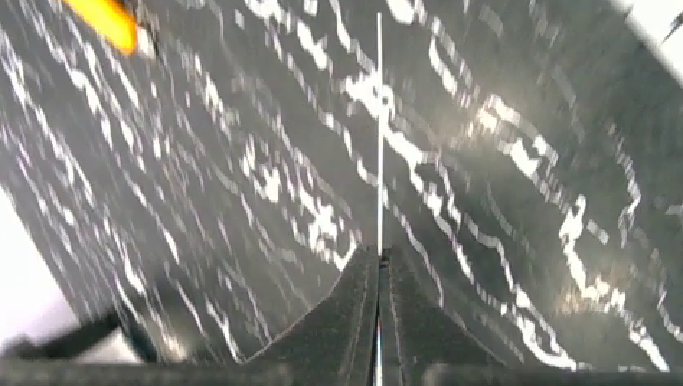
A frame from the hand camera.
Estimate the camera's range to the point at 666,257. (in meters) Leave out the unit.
0.260
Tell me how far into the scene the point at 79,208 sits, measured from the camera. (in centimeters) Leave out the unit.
72.9
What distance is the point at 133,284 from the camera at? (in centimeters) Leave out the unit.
70.0
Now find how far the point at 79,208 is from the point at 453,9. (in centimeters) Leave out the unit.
56.8
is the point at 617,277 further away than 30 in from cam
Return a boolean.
false
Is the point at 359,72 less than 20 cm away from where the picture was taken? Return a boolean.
false
